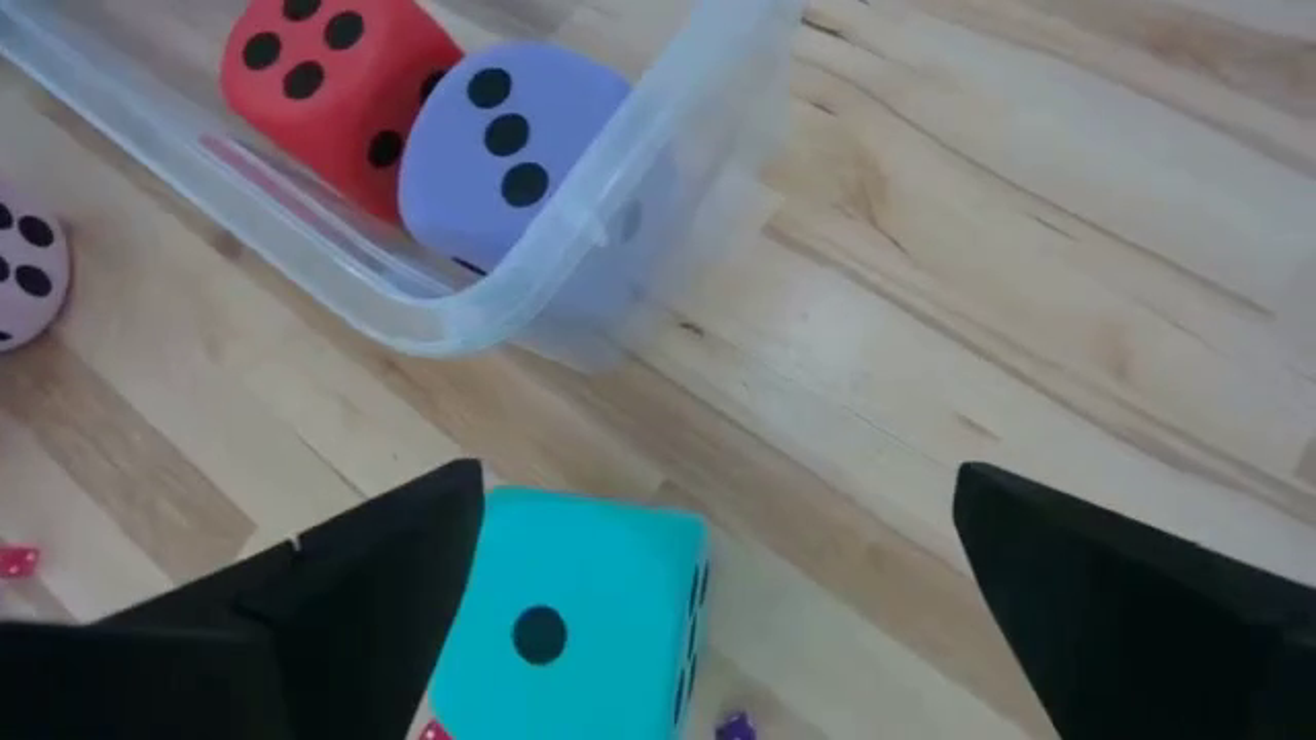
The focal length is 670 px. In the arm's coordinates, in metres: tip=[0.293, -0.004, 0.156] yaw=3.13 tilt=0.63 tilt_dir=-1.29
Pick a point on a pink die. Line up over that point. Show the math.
Pink die: at (33, 247)
Where the gripper would land: (773, 516)
Error right in the picture ≈ -0.370 m
Error up in the picture ≈ 0.135 m
Picture right, in the arm's axes = (cos(yaw), sin(yaw)) = (cos(3.13), sin(3.13)) = (-1.000, 0.012)
Picture up, in the arm's axes = (-sin(yaw), cos(yaw)) = (-0.012, -1.000)
Move = error right · picture right + error up · picture up = -0.370 · (-1.000, 0.012) + 0.135 · (-0.012, -1.000) = (0.368, -0.139) m
New position = tip + move = (0.293, -0.004) + (0.368, -0.139) = (0.661, -0.143) m
Length of the move = √(0.368² + (-0.139)²) = 0.393 m
Lined up before moving (within 0.02 m)? 0.393 ≥ 0.02, so no
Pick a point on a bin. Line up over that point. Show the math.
Bin: at (720, 83)
Where the gripper would land: (773, 516)
Error right in the picture ≈ -0.002 m
Error up in the picture ≈ 0.095 m
Picture right, in the arm's axes = (cos(yaw), sin(yaw)) = (cos(3.13), sin(3.13)) = (-1.000, 0.012)
Picture up, in the arm's axes = (-sin(yaw), cos(yaw)) = (-0.012, -1.000)
Move = error right · picture right + error up · picture up = -0.002 · (-1.000, 0.012) + 0.095 · (-0.012, -1.000) = (0.001, -0.095) m
New position = tip + move = (0.293, -0.004) + (0.001, -0.095) = (0.294, -0.099) m
Length of the move = √(0.001² + (-0.095)²) = 0.095 m
Lined up before moving (within 0.02 m)? 0.095 ≥ 0.02, so no
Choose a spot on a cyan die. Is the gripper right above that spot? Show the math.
Cyan die: at (568, 658)
Where the gripper would land: (773, 516)
Error right in the picture ≈ -0.057 m
Error up in the picture ≈ -0.043 m
Picture right, in the arm's axes = (cos(yaw), sin(yaw)) = (cos(3.13), sin(3.13)) = (-1.000, 0.012)
Picture up, in the arm's axes = (-sin(yaw), cos(yaw)) = (-0.012, -1.000)
Move = error right · picture right + error up · picture up = -0.057 · (-1.000, 0.012) + (-0.043) · (-0.012, -1.000) = (0.058, 0.042) m
New position = tip + move = (0.293, -0.004) + (0.058, 0.042) = (0.351, 0.038) m
Length of the move = √(0.058² + 0.042²) = 0.072 m
Lined up (within 0.02 m)? 0.072 ≥ 0.02, so no
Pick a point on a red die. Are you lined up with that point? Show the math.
Red die: at (336, 62)
Where the gripper would land: (773, 516)
Error right in the picture ≈ -0.154 m
Error up in the picture ≈ 0.166 m
Picture right, in the arm's axes = (cos(yaw), sin(yaw)) = (cos(3.13), sin(3.13)) = (-1.000, 0.012)
Picture up, in the arm's axes = (-sin(yaw), cos(yaw)) = (-0.012, -1.000)
Move = error right · picture right + error up · picture up = -0.154 · (-1.000, 0.012) + 0.166 · (-0.012, -1.000) = (0.152, -0.168) m
New position = tip + move = (0.293, -0.004) + (0.152, -0.168) = (0.445, -0.172) m
Length of the move = √(0.152² + (-0.168)²) = 0.227 m
Lined up (within 0.02 m)? 0.227 ≥ 0.02, so no
